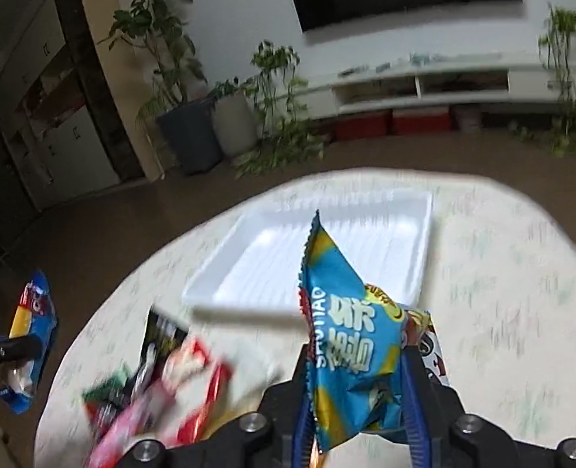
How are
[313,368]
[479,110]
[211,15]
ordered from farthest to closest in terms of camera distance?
[211,15] > [479,110] > [313,368]

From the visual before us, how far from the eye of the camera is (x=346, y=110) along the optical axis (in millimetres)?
1988

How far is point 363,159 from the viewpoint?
187.8cm

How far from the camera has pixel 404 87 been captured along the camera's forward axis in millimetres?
1891

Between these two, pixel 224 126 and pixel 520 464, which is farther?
pixel 224 126

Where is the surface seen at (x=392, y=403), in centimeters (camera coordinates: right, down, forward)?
(3.2, 5.4, 10.2)

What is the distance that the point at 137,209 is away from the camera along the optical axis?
2620mm

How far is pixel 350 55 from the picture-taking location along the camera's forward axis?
1990mm

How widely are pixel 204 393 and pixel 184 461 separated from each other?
271 millimetres

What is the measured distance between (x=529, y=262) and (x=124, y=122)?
3171 mm

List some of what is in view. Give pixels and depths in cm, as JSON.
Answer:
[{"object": "crumpled blue chip bag", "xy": [352, 345], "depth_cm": 9.9}]

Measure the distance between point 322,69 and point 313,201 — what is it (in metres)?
1.92

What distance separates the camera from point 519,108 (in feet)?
5.25

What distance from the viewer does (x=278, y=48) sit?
6.915ft

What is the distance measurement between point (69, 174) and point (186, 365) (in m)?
4.32

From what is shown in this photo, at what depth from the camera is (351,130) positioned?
2.11 metres

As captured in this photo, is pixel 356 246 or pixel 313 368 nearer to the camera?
pixel 313 368

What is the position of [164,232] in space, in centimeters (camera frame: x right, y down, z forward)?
(-73.0, -1.7, 204.2)
